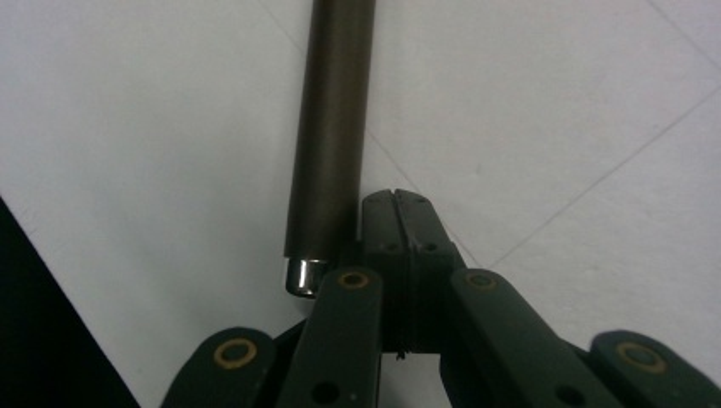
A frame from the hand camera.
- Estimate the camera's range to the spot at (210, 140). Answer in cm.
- 12.0 centimeters
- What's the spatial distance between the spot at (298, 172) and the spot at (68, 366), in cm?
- 9.9 centimeters
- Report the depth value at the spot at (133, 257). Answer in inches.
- 4.7 inches
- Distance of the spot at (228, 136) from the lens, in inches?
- 4.7 inches
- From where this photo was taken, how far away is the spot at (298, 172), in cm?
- 10.5 centimeters
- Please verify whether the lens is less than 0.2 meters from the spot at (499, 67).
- yes
